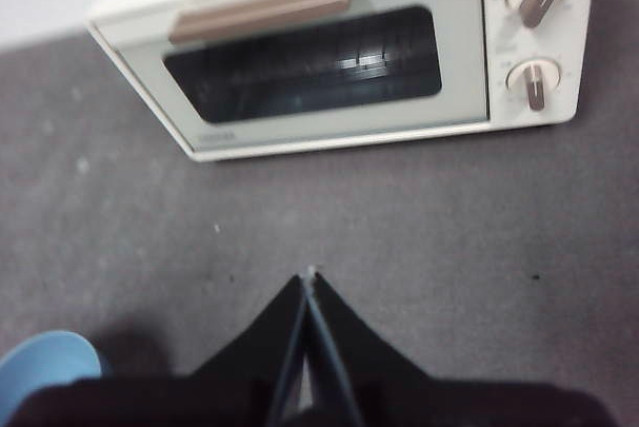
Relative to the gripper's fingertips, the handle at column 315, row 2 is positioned 0.4 cm right, 7.6 cm up and 20.7 cm forward.
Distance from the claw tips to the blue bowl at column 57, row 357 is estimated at 34.2 cm.
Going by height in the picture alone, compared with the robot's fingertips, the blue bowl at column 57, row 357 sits lower.
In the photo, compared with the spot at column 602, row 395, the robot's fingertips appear higher.
